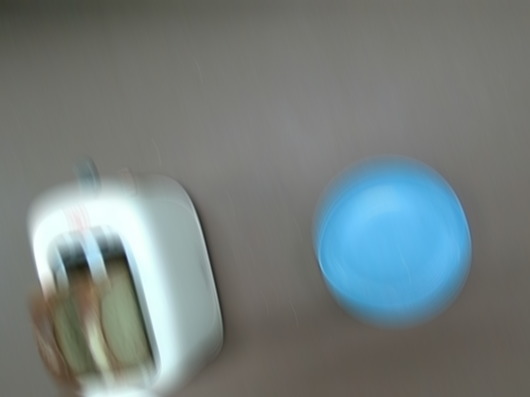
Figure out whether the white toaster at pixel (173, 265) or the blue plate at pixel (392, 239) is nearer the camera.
white toaster
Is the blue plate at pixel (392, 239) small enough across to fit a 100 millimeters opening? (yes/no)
No.
